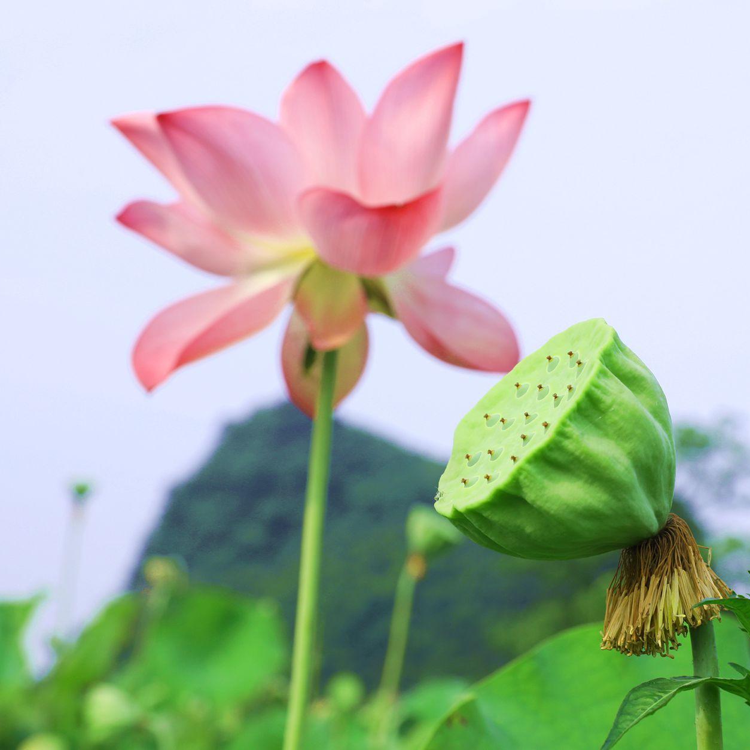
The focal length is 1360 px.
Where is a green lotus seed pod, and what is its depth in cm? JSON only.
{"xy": [565, 452], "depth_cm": 44.8}
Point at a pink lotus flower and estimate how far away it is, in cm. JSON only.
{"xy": [323, 222], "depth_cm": 75.9}
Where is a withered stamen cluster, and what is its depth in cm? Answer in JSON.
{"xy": [659, 593], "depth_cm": 45.9}
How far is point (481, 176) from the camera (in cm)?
82.7
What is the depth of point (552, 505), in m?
0.45
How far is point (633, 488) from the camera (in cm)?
45.5
